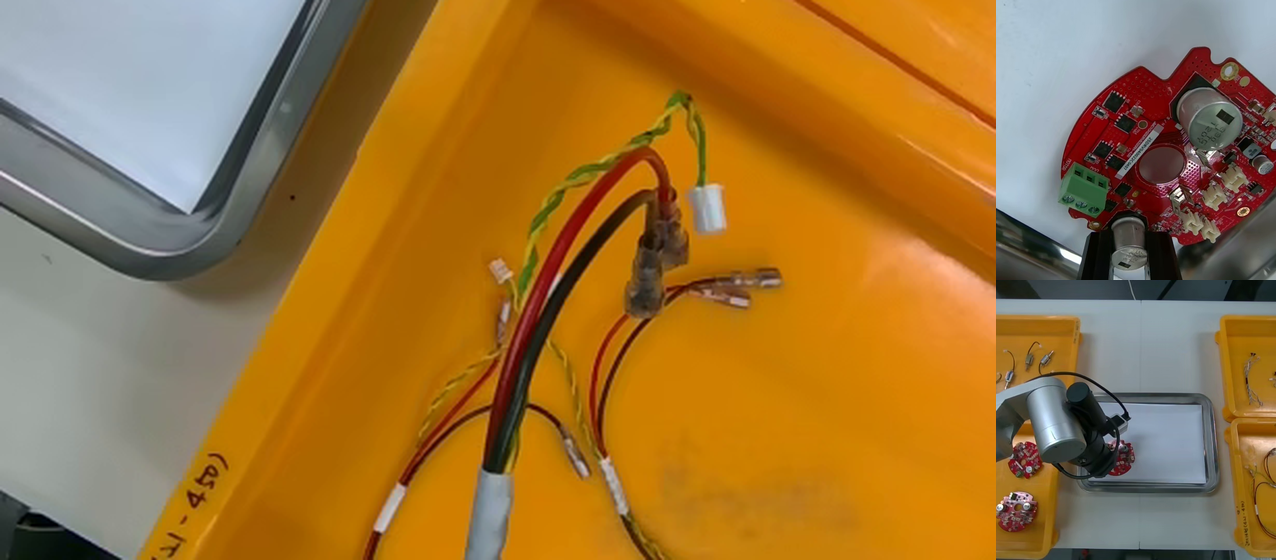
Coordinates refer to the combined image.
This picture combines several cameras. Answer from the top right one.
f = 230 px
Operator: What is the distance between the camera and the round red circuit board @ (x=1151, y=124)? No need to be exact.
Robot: It's roughly 10 cm from the lens.
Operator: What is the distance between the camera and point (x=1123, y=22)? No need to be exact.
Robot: It's roughly 9 cm from the lens.
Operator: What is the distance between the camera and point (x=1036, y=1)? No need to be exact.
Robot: It's roughly 8 cm from the lens.
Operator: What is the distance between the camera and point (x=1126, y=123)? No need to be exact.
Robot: It's roughly 10 cm from the lens.
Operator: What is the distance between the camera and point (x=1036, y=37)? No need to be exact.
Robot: It's roughly 8 cm from the lens.
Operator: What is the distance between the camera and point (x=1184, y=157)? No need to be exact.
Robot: It's roughly 11 cm from the lens.
